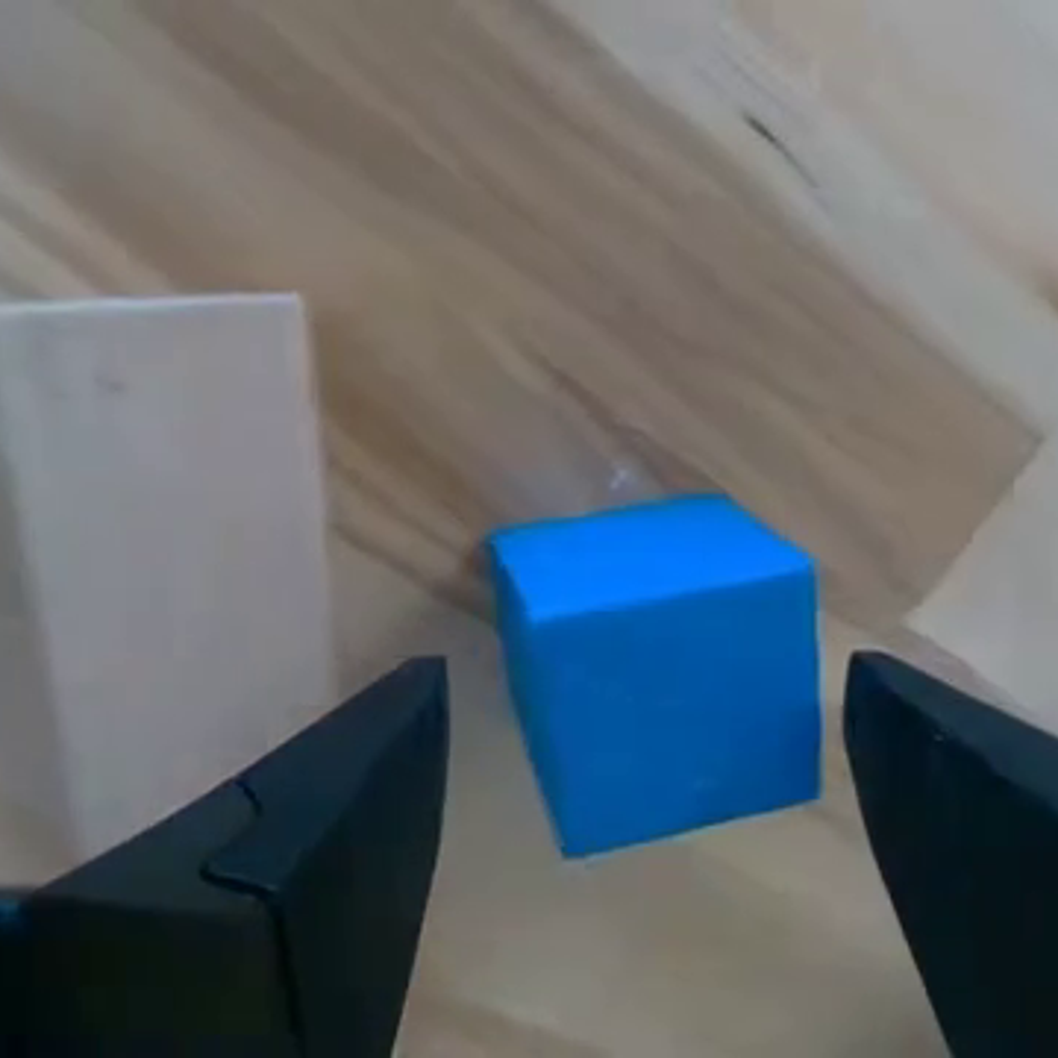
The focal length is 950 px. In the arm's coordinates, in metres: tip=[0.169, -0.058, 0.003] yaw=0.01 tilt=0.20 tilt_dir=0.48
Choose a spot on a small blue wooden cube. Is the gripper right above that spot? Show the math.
Small blue wooden cube: pixel (659, 668)
Where the gripper would land: (653, 694)
Error right in the picture ≈ -0.001 m
Error up in the picture ≈ 0.007 m
Picture right, in the arm's axes = (cos(yaw), sin(yaw)) = (cos(0.01), sin(0.01)) = (1.000, 0.010)
Picture up, in the arm's axes = (-sin(yaw), cos(yaw)) = (-0.010, 1.000)
Move = error right × picture right + error up × picture up = -0.001 × (1.000, 0.010) + 0.007 × (-0.010, 1.000) = (-0.001, 0.007) m
Target = tip + move = (0.169, -0.058) + (-0.001, 0.007) = (0.168, -0.051) m
Distance to move = √((-0.001)² + 0.007²) = 0.007 m
Lined up (within 0.02 m)? 0.007 < 0.02, so yes
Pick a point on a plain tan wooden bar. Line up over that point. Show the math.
Plain tan wooden bar: pixel (154, 530)
Where the gripper would land: (653, 694)
Error right in the picture ≈ -0.054 m
Error up in the picture ≈ 0.020 m
Picture right, in the arm's axes = (cos(yaw), sin(yaw)) = (cos(0.01), sin(0.01)) = (1.000, 0.010)
Picture up, in the arm's axes = (-sin(yaw), cos(yaw)) = (-0.010, 1.000)
Move = error right × picture right + error up × picture up = -0.054 × (1.000, 0.010) + 0.020 × (-0.010, 1.000) = (-0.054, 0.019) m
Target = tip + move = (0.169, -0.058) + (-0.054, 0.019) = (0.115, -0.039) m
Distance to move = √((-0.054)² + 0.019²) = 0.057 m
Lined up before the move (within 0.02 m)? 0.057 ≥ 0.02, so no
